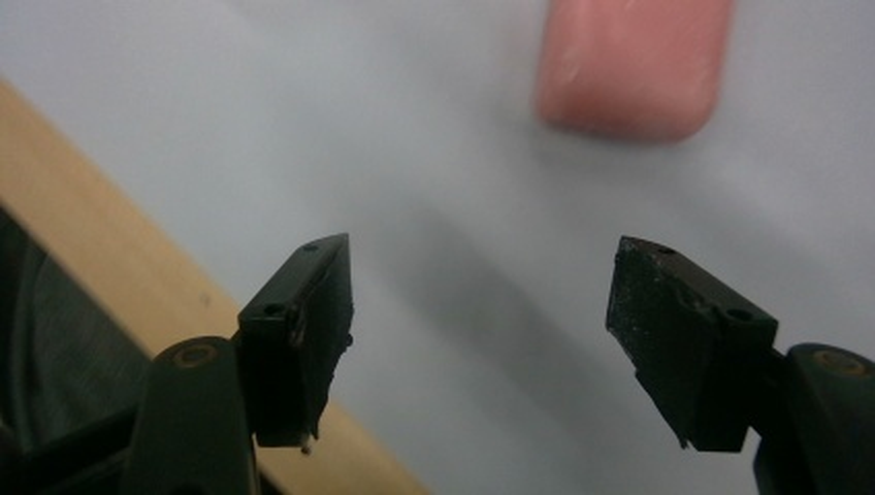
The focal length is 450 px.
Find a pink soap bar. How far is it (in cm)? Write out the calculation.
Pixel: (632, 50)
Edges: (539, 70), (719, 70)
Size in pixels = 719 − 539 = 180 px
Actual size ≈ 5.1 cm
Depth = focal length × actual size / size in pixels = 450 × 5.1 / 180 = 12.8 cm
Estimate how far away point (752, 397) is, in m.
0.070
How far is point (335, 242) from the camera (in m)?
0.096
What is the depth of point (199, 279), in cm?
16.6
